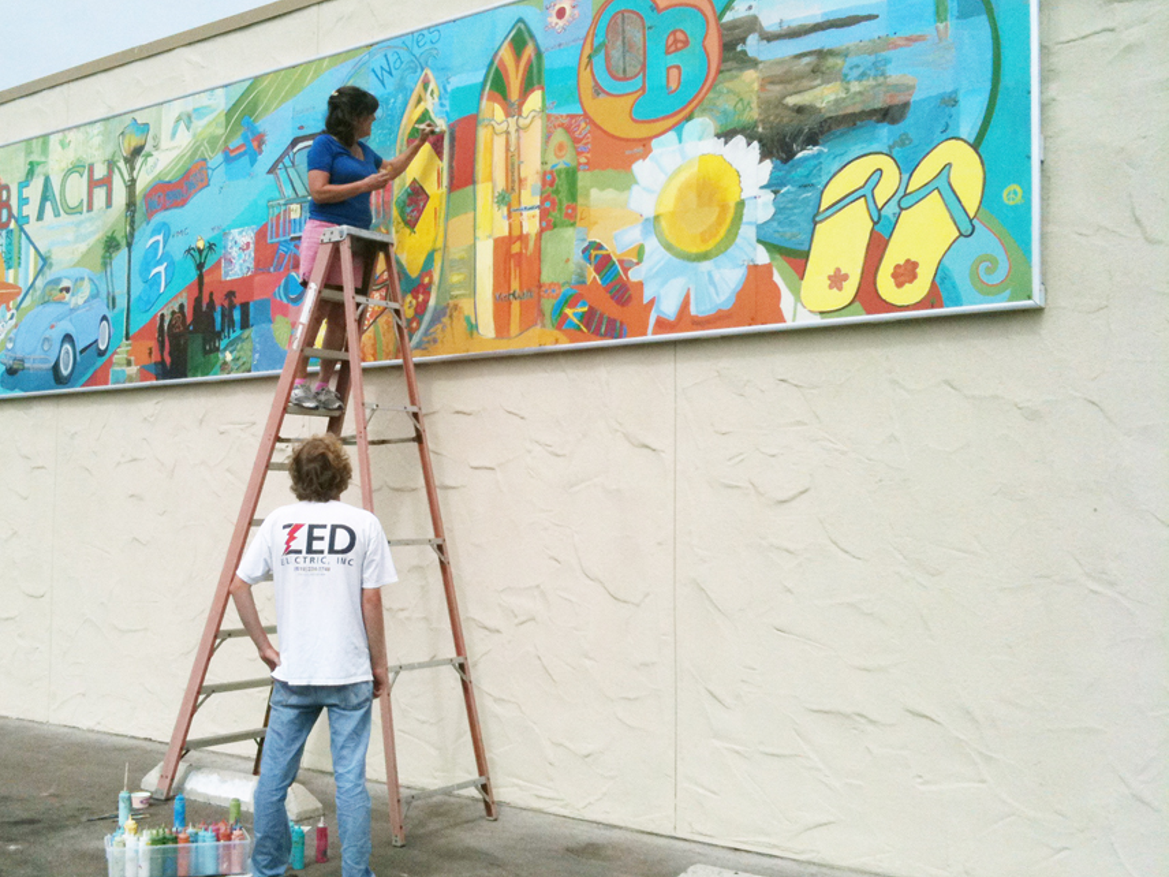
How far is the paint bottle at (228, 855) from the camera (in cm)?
465.2
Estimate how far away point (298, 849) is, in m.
4.67
